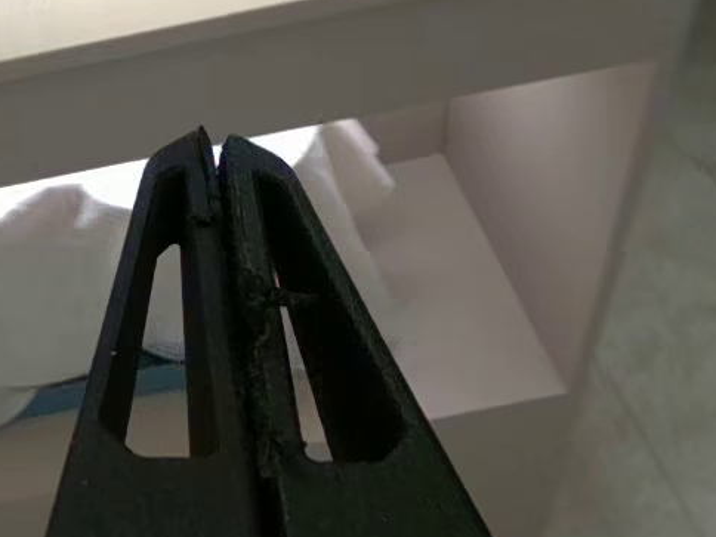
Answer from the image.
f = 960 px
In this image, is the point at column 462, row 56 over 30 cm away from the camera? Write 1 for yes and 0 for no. 1
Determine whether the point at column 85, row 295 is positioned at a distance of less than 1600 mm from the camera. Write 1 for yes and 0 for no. 1
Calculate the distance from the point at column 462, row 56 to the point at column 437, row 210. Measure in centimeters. 50.2 cm
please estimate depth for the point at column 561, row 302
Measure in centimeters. 92.5 cm
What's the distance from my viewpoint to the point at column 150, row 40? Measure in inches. 20.9 in
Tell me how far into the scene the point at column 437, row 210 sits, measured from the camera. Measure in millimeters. 1105 mm
